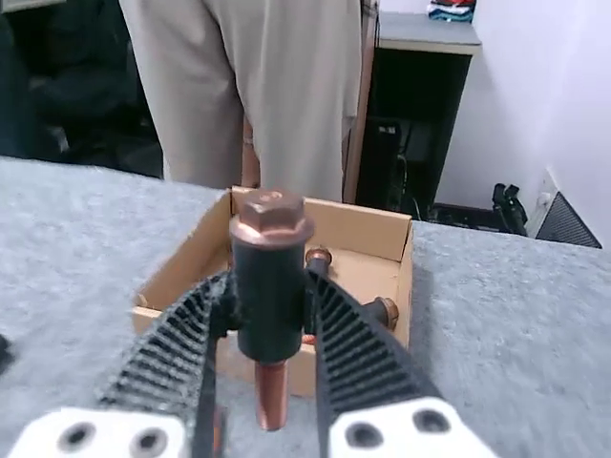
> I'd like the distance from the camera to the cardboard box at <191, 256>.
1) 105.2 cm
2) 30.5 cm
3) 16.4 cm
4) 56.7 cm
2
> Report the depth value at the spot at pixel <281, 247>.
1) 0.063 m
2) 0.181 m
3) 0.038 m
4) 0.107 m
4
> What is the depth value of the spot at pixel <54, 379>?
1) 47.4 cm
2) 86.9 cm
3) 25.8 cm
3
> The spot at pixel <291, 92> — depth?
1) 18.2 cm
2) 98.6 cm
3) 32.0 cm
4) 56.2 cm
4
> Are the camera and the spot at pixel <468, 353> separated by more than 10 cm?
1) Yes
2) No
1
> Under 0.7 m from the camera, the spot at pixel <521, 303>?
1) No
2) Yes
2
